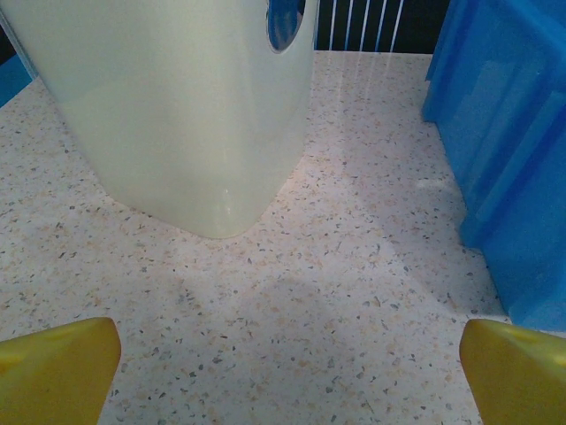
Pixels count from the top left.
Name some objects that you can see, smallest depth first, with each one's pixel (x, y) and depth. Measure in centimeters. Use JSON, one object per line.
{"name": "white plastic container", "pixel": [187, 113], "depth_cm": 14.5}
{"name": "blue plastic bin", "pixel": [496, 99], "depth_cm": 18.2}

